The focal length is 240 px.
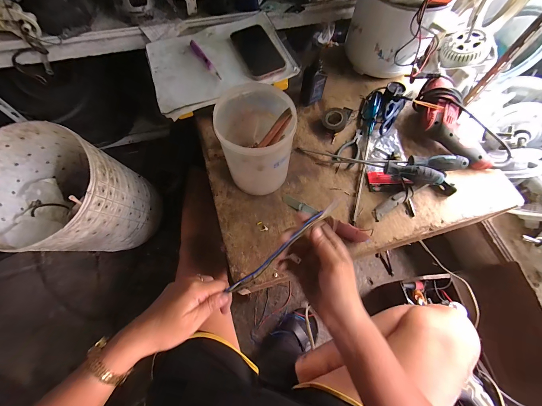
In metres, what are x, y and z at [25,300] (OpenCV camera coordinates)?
(-0.720, 0.286, 0.703)

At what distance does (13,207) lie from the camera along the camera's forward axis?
0.56 metres

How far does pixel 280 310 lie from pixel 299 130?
1.721 feet

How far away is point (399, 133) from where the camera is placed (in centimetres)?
59.6

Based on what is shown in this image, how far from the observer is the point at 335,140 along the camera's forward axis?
587mm

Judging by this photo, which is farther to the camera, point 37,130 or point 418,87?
point 418,87

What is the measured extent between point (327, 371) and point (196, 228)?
454 millimetres

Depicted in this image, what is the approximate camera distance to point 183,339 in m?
0.29

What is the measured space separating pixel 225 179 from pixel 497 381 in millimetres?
801

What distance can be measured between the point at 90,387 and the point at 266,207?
367 mm

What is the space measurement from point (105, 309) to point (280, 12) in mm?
973

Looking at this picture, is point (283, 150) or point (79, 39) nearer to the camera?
point (283, 150)

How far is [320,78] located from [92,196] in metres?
0.56

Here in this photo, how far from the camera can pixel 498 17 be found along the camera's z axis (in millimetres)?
783

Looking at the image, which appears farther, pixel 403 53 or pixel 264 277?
pixel 403 53

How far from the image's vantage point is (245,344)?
2.245 feet

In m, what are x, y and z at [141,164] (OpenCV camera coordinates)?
(-0.534, -0.160, 0.990)

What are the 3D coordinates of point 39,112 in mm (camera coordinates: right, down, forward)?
(-741, -291, 767)

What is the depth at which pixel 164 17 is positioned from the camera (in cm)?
62.7

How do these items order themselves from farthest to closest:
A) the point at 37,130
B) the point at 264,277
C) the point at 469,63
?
1. the point at 469,63
2. the point at 37,130
3. the point at 264,277

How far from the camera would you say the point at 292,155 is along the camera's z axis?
570 millimetres

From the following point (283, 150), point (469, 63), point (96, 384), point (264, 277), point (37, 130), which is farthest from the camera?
point (469, 63)

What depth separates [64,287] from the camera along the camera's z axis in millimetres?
728
